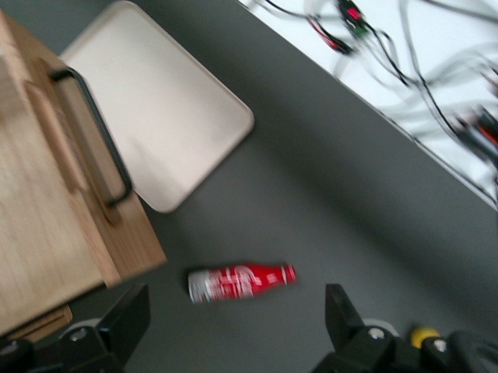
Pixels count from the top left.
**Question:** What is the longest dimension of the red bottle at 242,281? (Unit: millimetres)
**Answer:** roughly 195 mm

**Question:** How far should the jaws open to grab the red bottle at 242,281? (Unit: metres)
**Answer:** roughly 0.060 m

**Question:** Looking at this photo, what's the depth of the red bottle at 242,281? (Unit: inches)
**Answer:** roughly 20.9 in

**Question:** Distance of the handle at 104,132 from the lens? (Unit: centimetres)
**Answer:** roughly 30.6 cm

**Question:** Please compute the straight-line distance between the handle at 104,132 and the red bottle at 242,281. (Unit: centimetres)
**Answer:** roughly 34.5 cm

